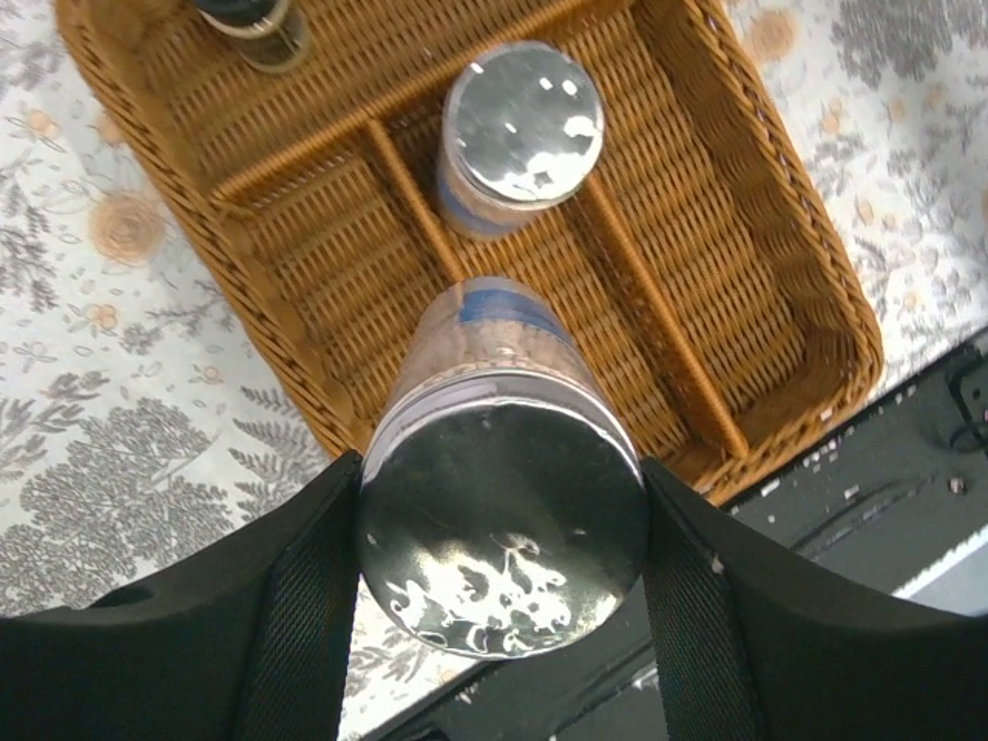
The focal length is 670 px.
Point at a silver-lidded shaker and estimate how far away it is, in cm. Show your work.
Pixel: (524, 104)
Edges: (442, 139), (602, 139)
Size in pixels = 602 − 442 = 160 px
Physical size ≈ 6.0 cm
Distance = focal length × physical size ÷ size in pixels = 670 × 6.0 ÷ 160 = 25.1 cm
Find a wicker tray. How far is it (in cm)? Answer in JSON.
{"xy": [687, 263], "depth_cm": 41.1}
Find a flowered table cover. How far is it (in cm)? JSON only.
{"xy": [82, 433], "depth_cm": 37.8}
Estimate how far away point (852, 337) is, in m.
0.38
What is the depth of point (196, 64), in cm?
36.1
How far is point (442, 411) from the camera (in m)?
0.12
